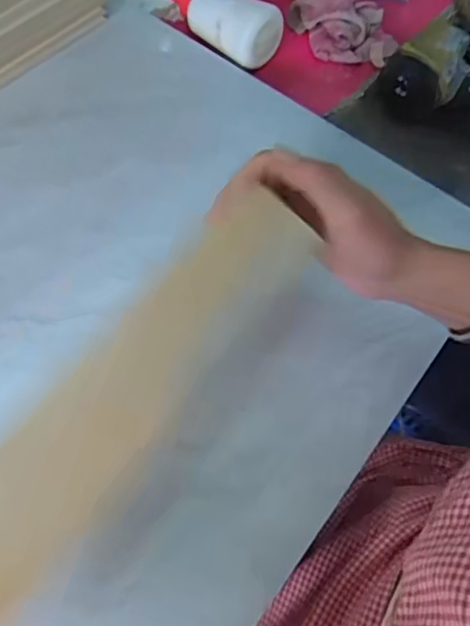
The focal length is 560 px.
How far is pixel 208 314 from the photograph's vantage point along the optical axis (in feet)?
1.249

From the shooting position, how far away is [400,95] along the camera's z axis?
0.536 m

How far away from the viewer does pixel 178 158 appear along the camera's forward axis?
0.517 m

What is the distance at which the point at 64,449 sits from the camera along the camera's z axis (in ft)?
1.191

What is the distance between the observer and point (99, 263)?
45.4 cm

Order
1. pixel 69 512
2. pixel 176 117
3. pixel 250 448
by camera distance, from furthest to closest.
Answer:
pixel 176 117, pixel 250 448, pixel 69 512

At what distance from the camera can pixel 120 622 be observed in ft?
1.143

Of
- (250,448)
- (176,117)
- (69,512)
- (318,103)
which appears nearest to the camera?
(69,512)

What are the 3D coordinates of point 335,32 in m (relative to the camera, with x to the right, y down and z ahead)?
(0.107, -0.299, 0.588)

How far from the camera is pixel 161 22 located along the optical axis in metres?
0.599

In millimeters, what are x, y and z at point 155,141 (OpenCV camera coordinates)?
(-76, -164, 522)

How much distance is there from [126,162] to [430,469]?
14.41 inches

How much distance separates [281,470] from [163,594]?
0.358ft

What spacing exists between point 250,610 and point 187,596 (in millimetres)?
42

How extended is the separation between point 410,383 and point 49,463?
0.861 feet

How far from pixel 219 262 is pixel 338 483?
0.576 feet

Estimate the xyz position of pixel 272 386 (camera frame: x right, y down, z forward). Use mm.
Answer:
(26, 51, 400)

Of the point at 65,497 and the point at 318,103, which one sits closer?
the point at 65,497

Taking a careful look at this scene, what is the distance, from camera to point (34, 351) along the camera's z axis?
41.3 cm

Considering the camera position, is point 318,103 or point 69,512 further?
point 318,103

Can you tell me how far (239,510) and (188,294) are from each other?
0.493ft

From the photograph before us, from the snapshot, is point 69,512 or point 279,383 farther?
point 279,383

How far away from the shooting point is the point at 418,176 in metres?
0.524
